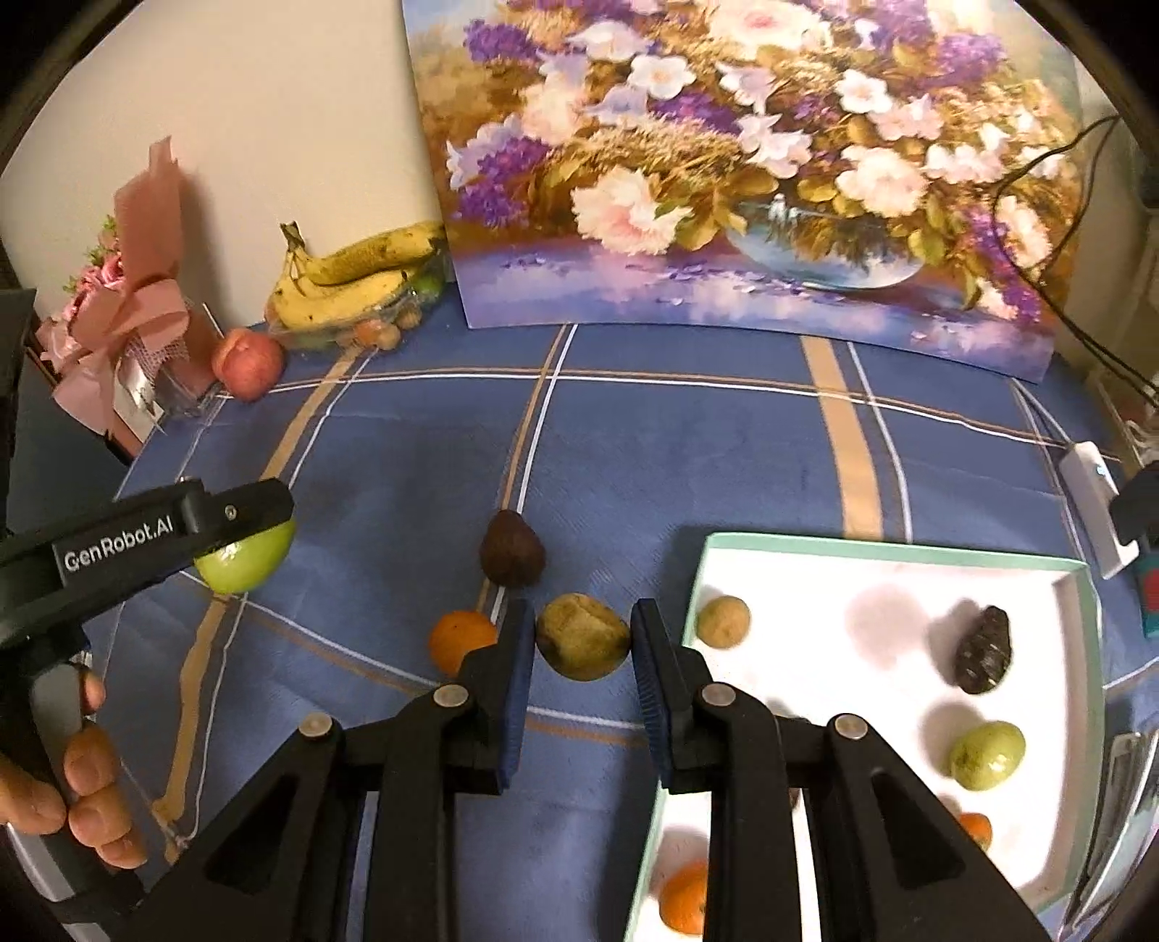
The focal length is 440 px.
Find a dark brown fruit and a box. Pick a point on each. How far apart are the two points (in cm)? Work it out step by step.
Dark brown fruit: pixel (512, 549), depth ≈ 22.3 cm
Box: pixel (890, 551), depth ≈ 18.8 cm
Offset across the image ≈ 19.6 cm
Depth offset = 22.3 - 18.8 = 3.5 cm
Straight-line distance = sqrt(offset across the image^2 + depth offset^2) = sqrt(19.6^2 + 3.5^2) = 19.9 cm
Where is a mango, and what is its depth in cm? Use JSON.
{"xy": [246, 562], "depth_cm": 13.2}
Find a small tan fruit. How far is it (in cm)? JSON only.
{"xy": [722, 621], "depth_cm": 19.0}
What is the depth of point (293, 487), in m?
0.304
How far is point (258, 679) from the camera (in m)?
0.220
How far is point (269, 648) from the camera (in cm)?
23.2
